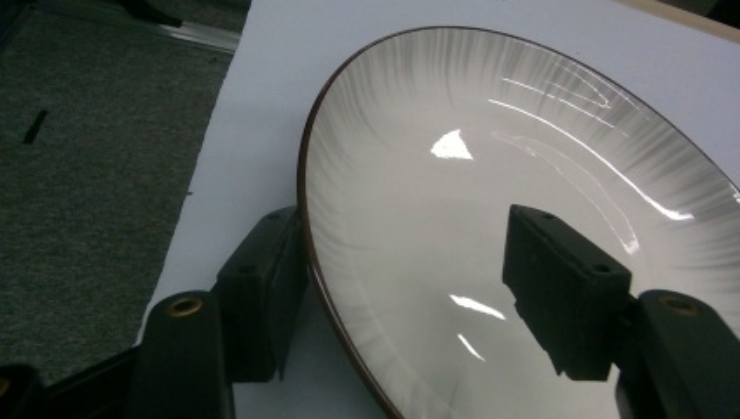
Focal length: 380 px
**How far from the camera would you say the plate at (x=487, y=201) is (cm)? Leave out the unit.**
15.9

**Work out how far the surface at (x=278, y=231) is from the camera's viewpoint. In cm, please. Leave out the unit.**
8.2

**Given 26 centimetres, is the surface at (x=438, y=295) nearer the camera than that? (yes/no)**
yes

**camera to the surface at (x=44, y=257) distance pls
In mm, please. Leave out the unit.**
686

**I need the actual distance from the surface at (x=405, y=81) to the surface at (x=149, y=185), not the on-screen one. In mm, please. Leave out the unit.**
815

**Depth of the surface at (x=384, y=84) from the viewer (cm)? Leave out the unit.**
14.5

